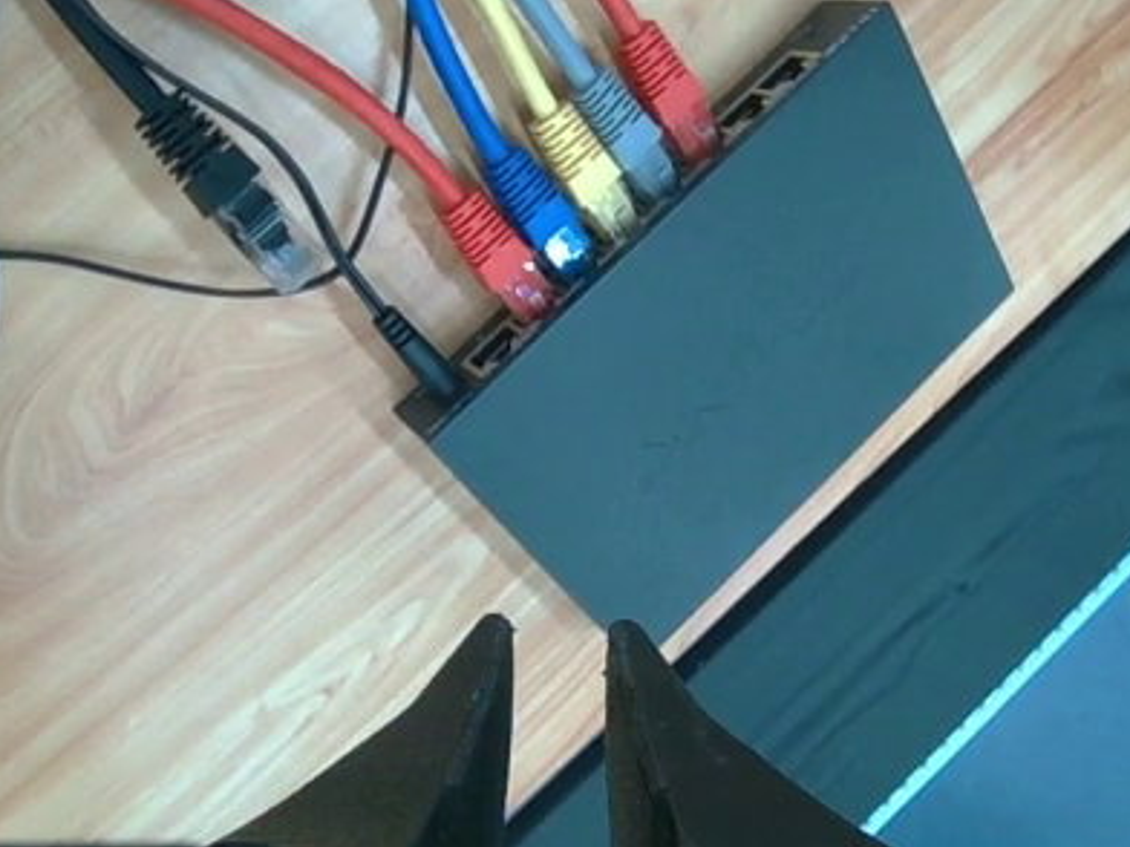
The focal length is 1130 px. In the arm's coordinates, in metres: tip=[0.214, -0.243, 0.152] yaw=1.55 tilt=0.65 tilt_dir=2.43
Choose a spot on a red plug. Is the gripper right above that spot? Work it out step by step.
Red plug: at (670, 90)
Going straight down, the gripper lands at: (297, 373)
Gap right in the picture ≈ 0.091 m
Gap up in the picture ≈ 0.064 m
Picture right, in the arm's axes = (cos(yaw), sin(yaw)) = (cos(1.55), sin(1.55)) = (0.021, 1.000)
Picture up, in the arm's axes = (-sin(yaw), cos(yaw)) = (-1.000, 0.021)
Move = gap right × picture right + gap up × picture up = 0.091 × (0.021, 1.000) + 0.064 × (-1.000, 0.021) = (-0.062, 0.092) m
Goal = tip + move = (0.214, -0.243) + (-0.062, 0.092) = (0.152, -0.151) m
Length of the move = √((-0.062)² + 0.092²) = 0.111 m
Lined up (within 0.02 m)? 0.111 ≥ 0.02, so no
